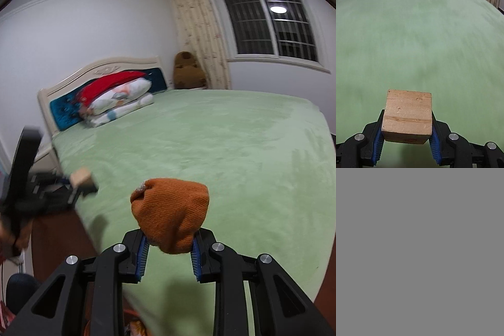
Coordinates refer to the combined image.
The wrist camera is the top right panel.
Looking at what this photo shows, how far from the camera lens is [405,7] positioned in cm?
53.6

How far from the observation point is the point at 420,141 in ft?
0.323

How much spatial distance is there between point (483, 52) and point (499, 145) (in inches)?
8.73

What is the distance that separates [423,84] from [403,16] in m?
0.352

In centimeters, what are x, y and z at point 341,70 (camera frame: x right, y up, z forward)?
(-19.9, 3.4, 28.4)

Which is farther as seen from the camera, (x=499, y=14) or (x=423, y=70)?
(x=499, y=14)

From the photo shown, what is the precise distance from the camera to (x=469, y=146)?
2.81 inches

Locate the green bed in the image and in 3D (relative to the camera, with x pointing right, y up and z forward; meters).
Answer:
(406, 46), at (-0.034, 0.098, 0.325)

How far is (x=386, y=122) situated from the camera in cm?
8.7

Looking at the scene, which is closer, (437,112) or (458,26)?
(437,112)

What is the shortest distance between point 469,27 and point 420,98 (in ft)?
1.229

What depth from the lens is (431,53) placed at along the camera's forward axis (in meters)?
0.297

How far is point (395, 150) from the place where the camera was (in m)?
0.173

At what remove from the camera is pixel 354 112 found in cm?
21.1

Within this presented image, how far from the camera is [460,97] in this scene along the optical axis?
0.217 metres

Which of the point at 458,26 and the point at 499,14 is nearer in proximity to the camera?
the point at 458,26

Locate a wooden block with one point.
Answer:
[408, 115]

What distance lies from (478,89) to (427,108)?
164 mm

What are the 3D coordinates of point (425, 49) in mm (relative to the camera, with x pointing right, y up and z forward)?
(15, 86, 311)
